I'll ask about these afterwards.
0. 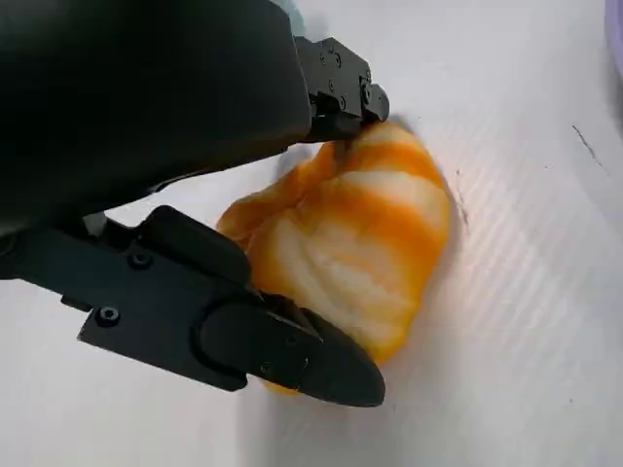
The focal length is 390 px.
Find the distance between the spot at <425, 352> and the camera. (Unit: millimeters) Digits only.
133
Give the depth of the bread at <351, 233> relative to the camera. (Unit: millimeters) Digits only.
123
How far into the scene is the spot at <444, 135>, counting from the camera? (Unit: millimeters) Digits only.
173
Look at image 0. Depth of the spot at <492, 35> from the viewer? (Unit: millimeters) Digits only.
184
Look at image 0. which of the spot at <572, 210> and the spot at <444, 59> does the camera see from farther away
spot at <444, 59>
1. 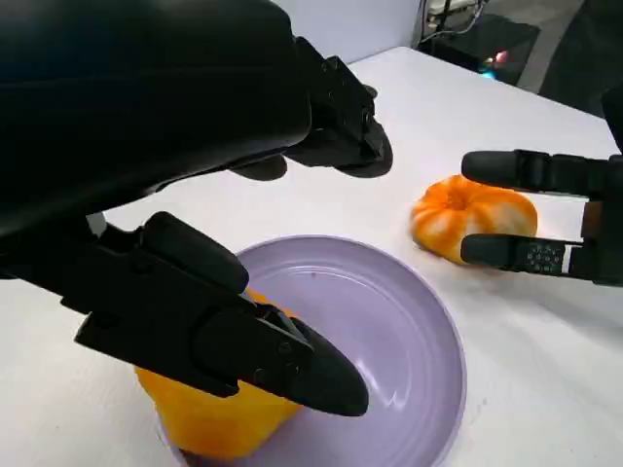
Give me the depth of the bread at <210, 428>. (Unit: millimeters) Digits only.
193
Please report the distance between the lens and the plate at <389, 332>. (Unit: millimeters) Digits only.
291
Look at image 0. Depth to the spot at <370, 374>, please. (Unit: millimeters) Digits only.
105
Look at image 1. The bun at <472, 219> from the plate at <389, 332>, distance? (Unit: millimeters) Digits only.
123
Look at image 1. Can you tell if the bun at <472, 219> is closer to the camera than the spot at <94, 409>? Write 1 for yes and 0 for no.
0
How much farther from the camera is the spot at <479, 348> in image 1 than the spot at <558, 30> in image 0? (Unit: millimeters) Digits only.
125
